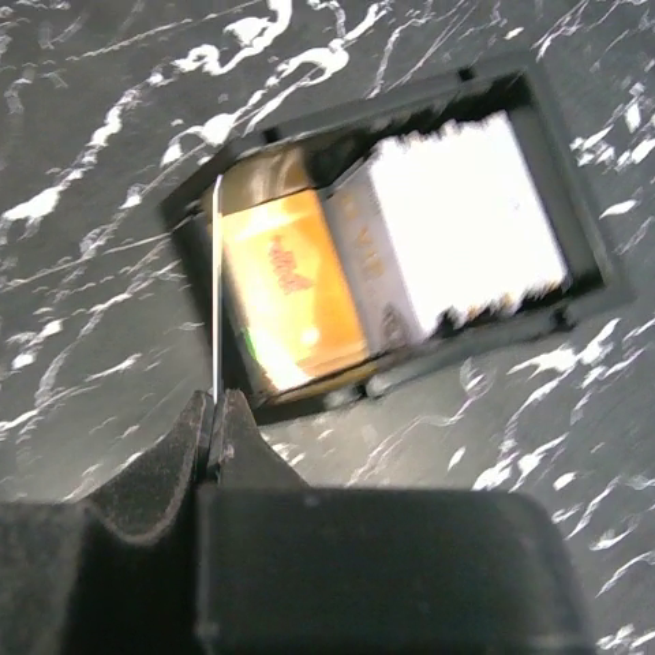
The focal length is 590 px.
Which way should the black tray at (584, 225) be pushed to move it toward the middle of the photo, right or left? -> Left.
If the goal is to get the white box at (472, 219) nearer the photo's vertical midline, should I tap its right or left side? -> Right.
